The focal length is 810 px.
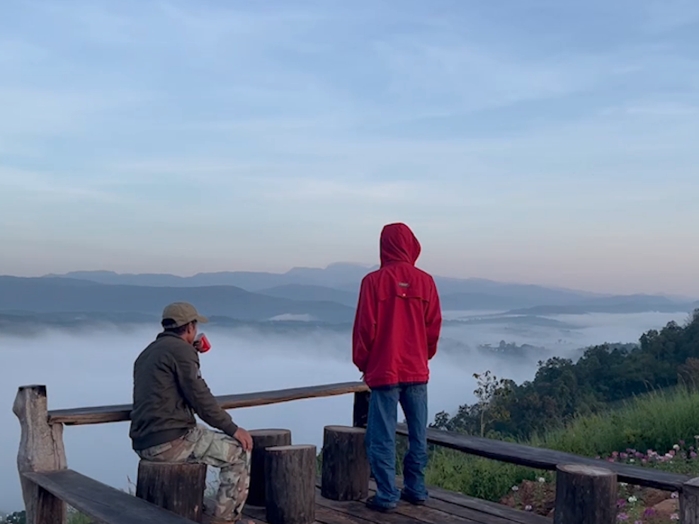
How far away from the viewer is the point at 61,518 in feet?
19.4

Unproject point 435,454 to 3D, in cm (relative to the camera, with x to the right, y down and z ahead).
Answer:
(106, 237, 991)

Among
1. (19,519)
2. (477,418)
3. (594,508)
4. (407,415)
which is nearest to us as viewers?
(594,508)

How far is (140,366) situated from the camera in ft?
18.0

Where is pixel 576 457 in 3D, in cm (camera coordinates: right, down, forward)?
(177, 153, 625)

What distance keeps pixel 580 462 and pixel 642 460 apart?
351 cm

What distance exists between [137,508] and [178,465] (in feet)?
2.75

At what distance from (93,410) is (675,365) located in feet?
61.1

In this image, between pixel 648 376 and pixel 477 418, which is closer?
pixel 477 418

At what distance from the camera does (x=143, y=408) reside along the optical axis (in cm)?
551

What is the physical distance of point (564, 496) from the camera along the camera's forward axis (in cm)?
542

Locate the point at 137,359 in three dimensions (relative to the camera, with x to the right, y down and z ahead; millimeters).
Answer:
(-1444, 665, 5569)

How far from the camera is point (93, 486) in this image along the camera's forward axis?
17.3ft

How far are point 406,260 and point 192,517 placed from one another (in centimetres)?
240

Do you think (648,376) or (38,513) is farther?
(648,376)

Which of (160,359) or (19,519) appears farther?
(19,519)

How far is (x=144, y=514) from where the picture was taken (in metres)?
4.47

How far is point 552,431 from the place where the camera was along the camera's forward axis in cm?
1101

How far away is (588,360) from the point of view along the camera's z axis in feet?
76.0

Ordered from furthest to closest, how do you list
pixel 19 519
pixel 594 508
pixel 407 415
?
pixel 19 519 → pixel 407 415 → pixel 594 508

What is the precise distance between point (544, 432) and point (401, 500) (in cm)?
520

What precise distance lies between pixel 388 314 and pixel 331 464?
5.18 feet

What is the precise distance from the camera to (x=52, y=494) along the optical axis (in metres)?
5.81
